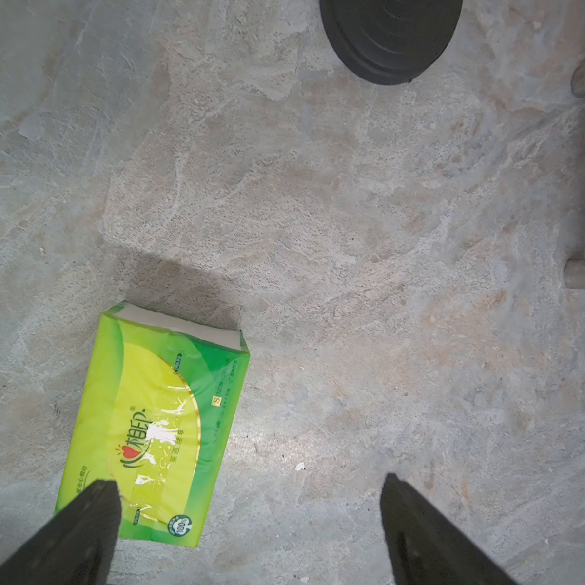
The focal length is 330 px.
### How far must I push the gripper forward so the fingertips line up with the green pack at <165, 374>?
0.096 m

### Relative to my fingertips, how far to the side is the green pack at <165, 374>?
left by 0.052 m

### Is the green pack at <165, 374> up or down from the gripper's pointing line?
down

